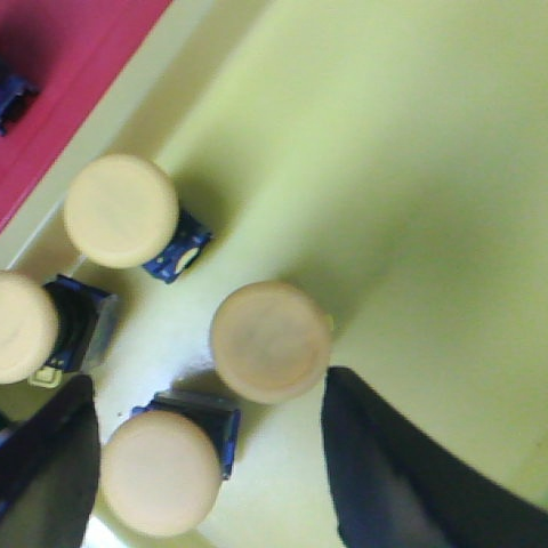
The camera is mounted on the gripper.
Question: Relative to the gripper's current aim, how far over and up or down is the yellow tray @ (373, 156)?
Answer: For the TCP to aim directly at the yellow tray @ (373, 156), the required in-plane correction is 6.8 cm right and 2.8 cm up.

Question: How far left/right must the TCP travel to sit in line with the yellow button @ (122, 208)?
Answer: Seen from the wrist camera, the yellow button @ (122, 208) is offset from the fingertips by 3.0 cm left.

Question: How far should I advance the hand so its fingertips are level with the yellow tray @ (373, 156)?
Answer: The approach-axis offset between the TCP and the yellow tray @ (373, 156) is 14.5 cm.

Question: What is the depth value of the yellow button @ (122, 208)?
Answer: In this image, the depth of the yellow button @ (122, 208) is roughly 18.0 cm.

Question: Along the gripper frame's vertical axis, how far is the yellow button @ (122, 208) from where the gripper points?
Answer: The TCP, moving up or down in the gripper's frame to center on the yellow button @ (122, 208), needs to go 2.3 cm up.

